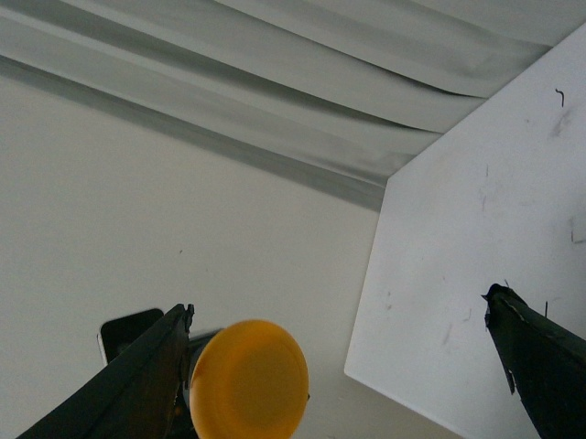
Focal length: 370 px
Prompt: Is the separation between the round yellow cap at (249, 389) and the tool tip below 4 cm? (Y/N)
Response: Y.

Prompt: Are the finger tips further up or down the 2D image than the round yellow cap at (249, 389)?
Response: Up.

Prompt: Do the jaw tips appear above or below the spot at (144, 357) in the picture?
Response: Above.

